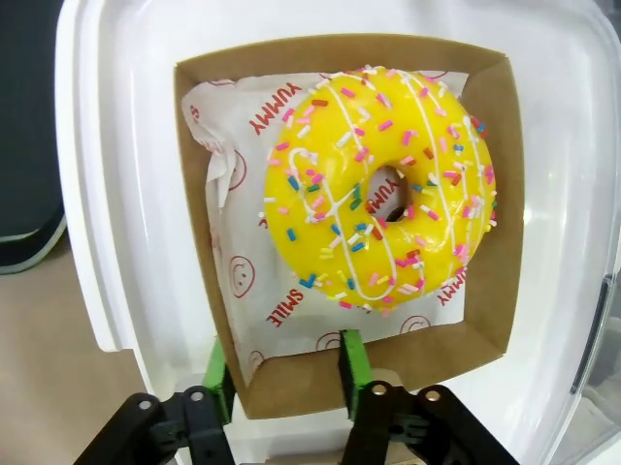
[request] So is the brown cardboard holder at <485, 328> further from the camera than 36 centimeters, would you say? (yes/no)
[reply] No.
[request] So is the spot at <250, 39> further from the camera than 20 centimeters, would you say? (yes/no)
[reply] No.
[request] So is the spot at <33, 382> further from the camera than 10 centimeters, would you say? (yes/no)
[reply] Yes.
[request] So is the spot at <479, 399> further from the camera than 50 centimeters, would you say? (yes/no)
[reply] No.
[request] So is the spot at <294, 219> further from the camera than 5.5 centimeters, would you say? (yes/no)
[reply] Yes.
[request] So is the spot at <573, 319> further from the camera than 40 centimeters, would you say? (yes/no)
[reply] No.
